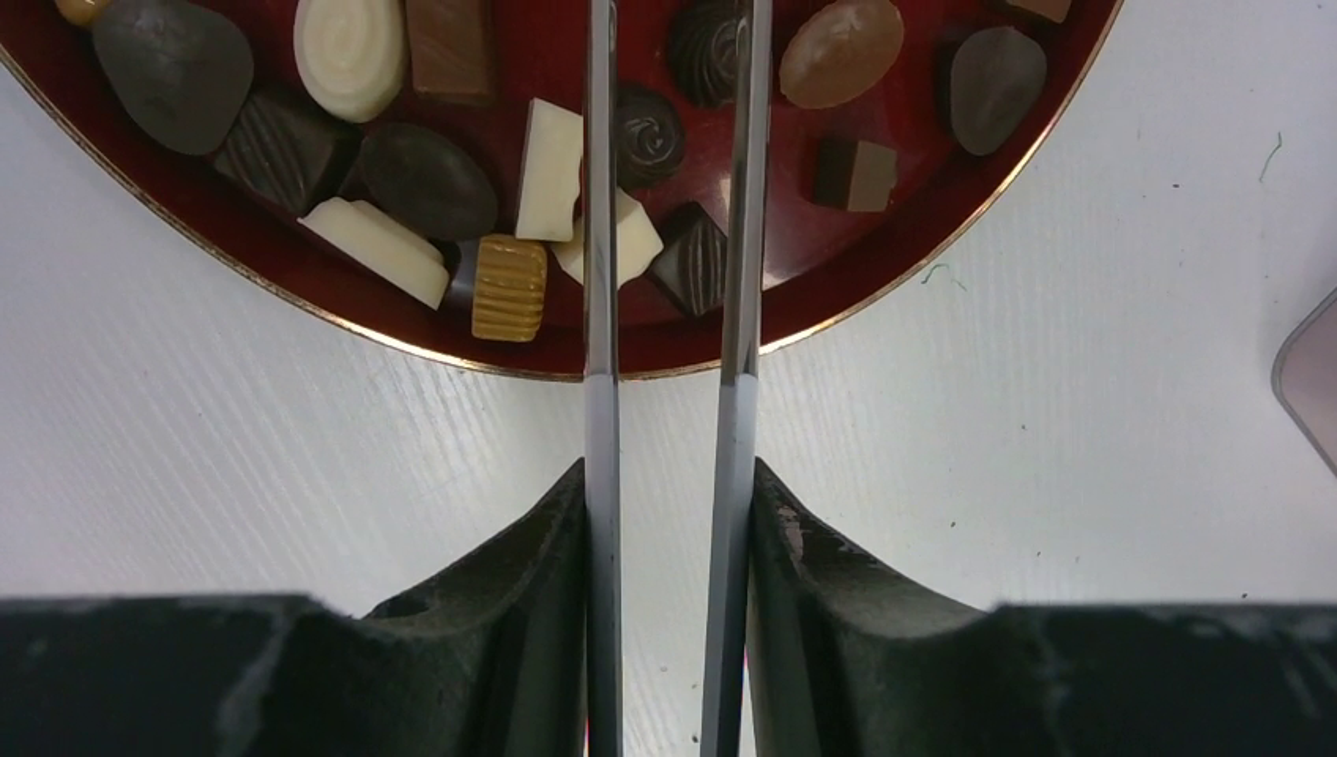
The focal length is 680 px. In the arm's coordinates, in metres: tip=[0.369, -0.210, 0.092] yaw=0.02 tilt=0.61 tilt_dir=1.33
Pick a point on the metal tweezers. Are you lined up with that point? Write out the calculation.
Metal tweezers: pixel (735, 429)
Spot straight below the gripper: (639, 392)
Gap right in the image ≈ 0.004 m
Gap up in the image ≈ 0.021 m, after correcting for the viewing angle (in raw pixels, the point is below the landing spot)
Image right, in the arm's axes = (cos(yaw), sin(yaw)) = (cos(0.02), sin(0.02)) = (1.000, 0.020)
Image up, in the arm's axes = (-sin(yaw), cos(yaw)) = (-0.020, 1.000)
Move = gap right · image right + gap up · image up = 0.004 · (1.000, 0.020) + 0.021 · (-0.020, 1.000) = (0.004, 0.021) m
Goal = tip + move = (0.369, -0.210) + (0.004, 0.021) = (0.373, -0.189) m
Distance to move = √(0.004² + 0.021²) = 0.021 m
Lined up (within 0.02 m)? 0.021 ≥ 0.02, so no
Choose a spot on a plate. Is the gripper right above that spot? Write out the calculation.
Plate: pixel (842, 256)
Spot straight below the gripper: (639, 392)
Gap right in the image ≈ 0.068 m
Gap up in the image ≈ 0.036 m
Image right, in the arm's axes = (cos(yaw), sin(yaw)) = (cos(0.02), sin(0.02)) = (1.000, 0.020)
Image up, in the arm's axes = (-sin(yaw), cos(yaw)) = (-0.020, 1.000)
Move = gap right · image right + gap up · image up = 0.068 · (1.000, 0.020) + 0.036 · (-0.020, 1.000) = (0.067, 0.037) m
Goal = tip + move = (0.369, -0.210) + (0.067, 0.037) = (0.436, -0.173) m
Distance to move = √(0.067² + 0.037²) = 0.077 m
Lined up (within 0.02 m)? 0.077 ≥ 0.02, so no
